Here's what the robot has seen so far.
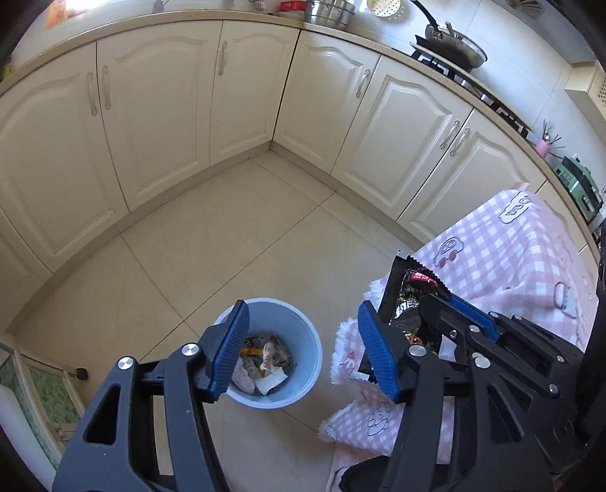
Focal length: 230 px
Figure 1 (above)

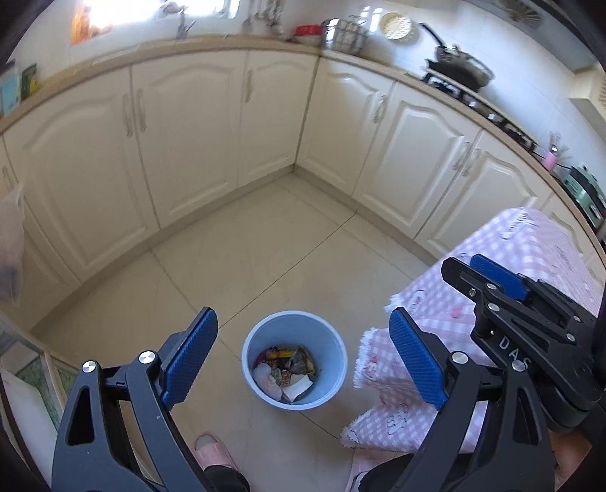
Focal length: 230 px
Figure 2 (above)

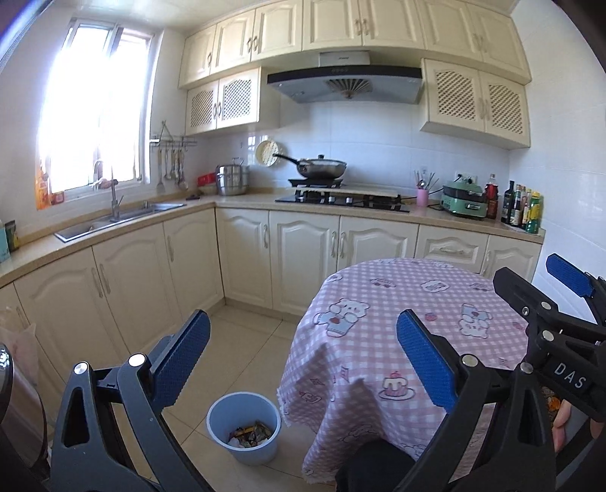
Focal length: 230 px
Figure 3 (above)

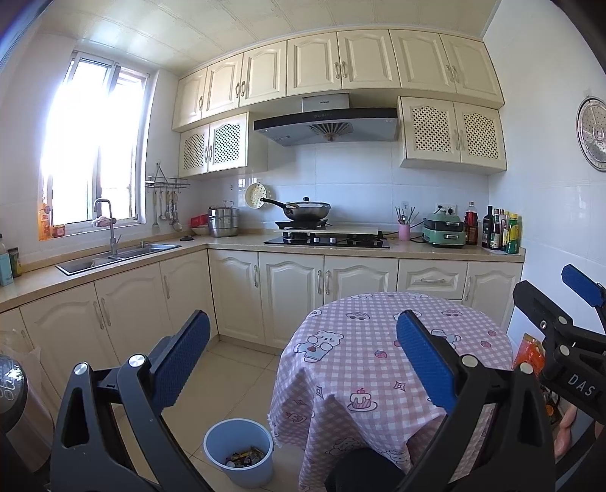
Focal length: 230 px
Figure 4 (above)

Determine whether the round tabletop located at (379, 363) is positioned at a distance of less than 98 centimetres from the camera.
Yes

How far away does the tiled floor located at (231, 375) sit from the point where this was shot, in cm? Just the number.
129.5

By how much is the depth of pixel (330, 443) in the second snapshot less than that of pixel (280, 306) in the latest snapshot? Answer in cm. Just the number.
89.7

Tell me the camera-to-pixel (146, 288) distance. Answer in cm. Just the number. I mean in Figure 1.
68.5

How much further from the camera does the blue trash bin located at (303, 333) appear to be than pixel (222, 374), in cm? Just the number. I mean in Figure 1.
46.0

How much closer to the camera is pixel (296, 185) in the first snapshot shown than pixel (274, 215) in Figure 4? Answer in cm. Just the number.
79.1

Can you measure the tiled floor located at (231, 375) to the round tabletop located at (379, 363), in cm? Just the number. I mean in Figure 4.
122.0

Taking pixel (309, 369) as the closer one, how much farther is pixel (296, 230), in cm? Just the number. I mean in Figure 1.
53.0

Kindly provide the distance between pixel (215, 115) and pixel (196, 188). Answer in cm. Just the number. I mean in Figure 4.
79.8

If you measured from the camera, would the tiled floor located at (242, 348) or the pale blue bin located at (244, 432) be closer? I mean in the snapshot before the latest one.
pale blue bin

